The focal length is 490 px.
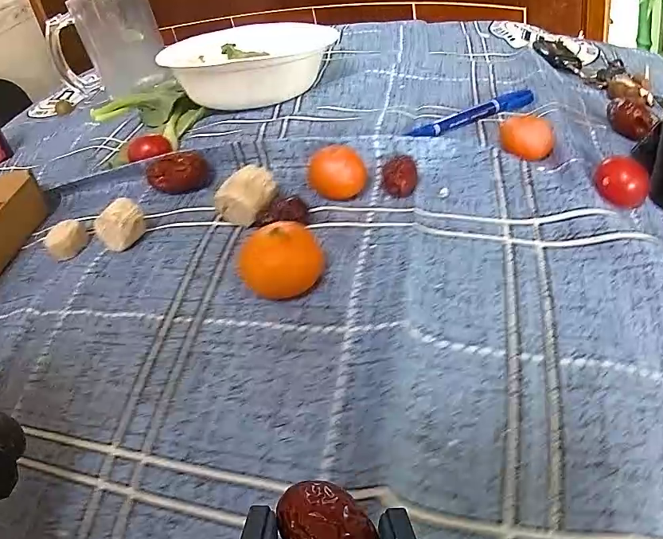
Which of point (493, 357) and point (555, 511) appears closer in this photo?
point (555, 511)

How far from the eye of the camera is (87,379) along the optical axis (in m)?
0.20

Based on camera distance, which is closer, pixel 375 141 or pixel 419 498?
pixel 419 498

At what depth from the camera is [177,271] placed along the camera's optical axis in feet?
0.81

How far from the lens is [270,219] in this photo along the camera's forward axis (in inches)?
9.82

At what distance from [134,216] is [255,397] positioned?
146 mm

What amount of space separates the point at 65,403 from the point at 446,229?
0.20 meters

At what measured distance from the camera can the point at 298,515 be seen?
10.3 cm

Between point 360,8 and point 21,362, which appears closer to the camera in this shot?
point 21,362

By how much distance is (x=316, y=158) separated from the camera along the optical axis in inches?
10.48

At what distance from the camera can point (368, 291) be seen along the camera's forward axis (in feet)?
0.70

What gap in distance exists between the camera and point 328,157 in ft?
0.86

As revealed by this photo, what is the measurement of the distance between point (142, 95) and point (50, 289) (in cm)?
26.3

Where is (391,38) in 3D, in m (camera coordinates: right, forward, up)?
(0.064, 0.492, 0.257)

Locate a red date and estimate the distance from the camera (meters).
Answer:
[328,535], 0.097 meters

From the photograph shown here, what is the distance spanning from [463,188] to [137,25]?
0.38m

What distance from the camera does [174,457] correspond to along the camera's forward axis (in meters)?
0.16

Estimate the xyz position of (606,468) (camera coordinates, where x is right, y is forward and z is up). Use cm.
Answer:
(9.3, 13.5, -6.1)
